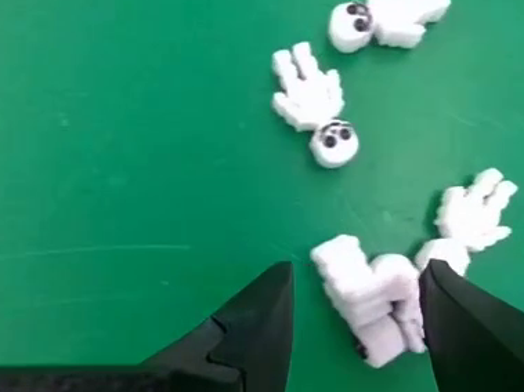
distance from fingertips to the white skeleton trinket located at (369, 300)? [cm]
0.8
